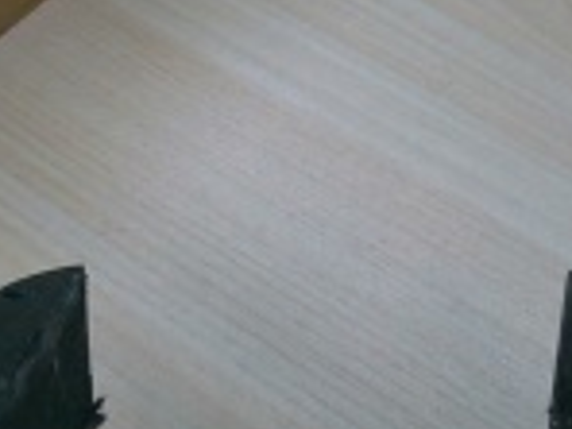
What's the distance from my viewpoint to the spot at x=90, y=148, in centimeters? Reply in plain English.
Answer:
The spot at x=90, y=148 lies at roughly 16.1 cm from the camera.
Measure the spot at x=372, y=191 to the spot at x=361, y=400, straight line. (Unit: centimeters) Reply in plain English.
Answer:
Measured in 3D, the distance from the spot at x=372, y=191 to the spot at x=361, y=400 is 4.1 cm.
how much farther is the spot at x=137, y=21 compared to the spot at x=187, y=403
(Unit: centimeters) Reply in plain English.
Answer:
The depth gap between the spot at x=187, y=403 and the farther spot at x=137, y=21 is 4.6 cm.
